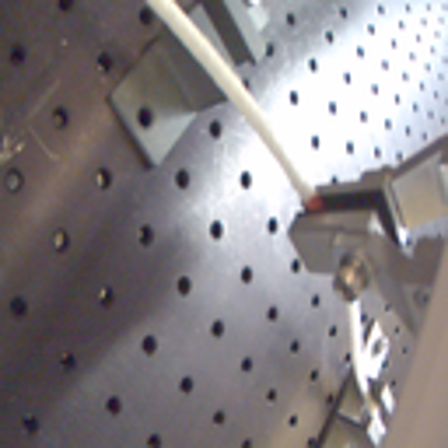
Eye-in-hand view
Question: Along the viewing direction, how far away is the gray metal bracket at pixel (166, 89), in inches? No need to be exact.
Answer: roughly 6 inches

